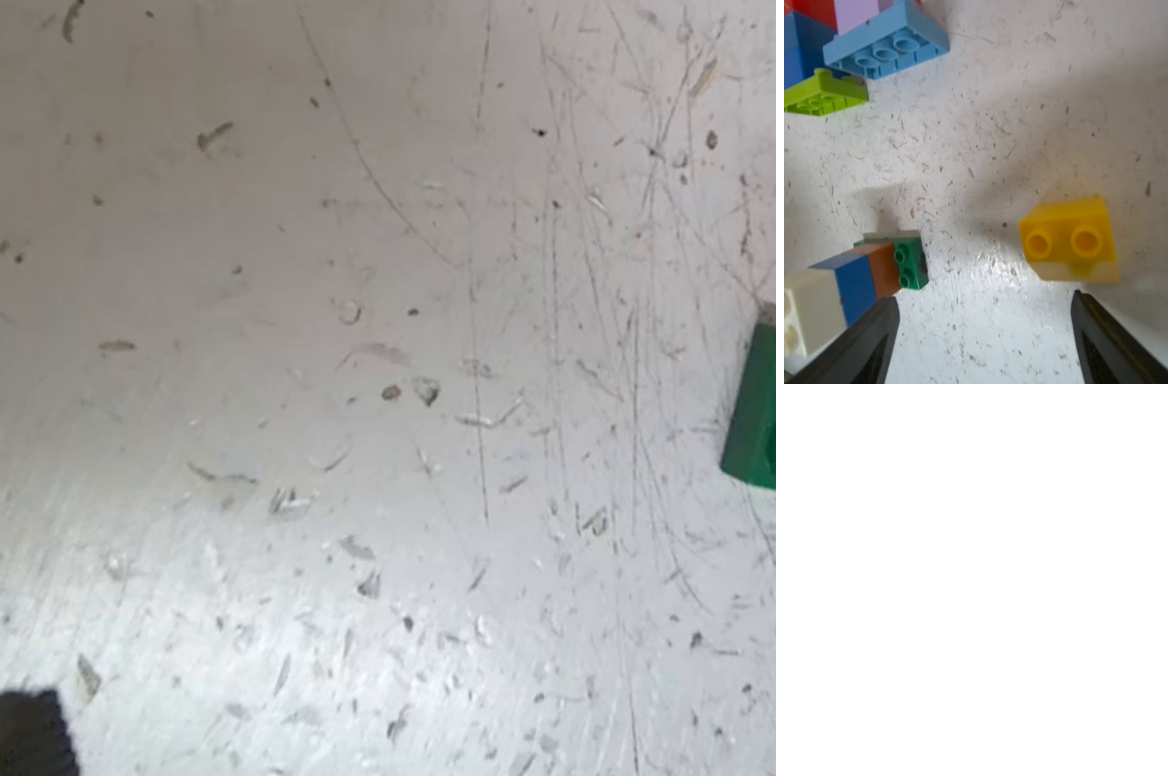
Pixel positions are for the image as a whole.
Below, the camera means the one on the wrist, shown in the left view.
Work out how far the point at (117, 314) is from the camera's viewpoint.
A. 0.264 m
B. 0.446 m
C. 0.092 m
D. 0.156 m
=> D
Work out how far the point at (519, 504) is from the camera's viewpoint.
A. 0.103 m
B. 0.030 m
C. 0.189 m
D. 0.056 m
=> C
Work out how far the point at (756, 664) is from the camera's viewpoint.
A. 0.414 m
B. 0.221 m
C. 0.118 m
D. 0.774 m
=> B
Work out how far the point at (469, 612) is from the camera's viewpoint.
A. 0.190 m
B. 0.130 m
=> A
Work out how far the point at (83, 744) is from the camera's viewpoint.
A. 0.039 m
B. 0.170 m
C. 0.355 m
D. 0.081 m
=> B
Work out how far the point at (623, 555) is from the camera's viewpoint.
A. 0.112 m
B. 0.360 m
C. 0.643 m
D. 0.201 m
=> D
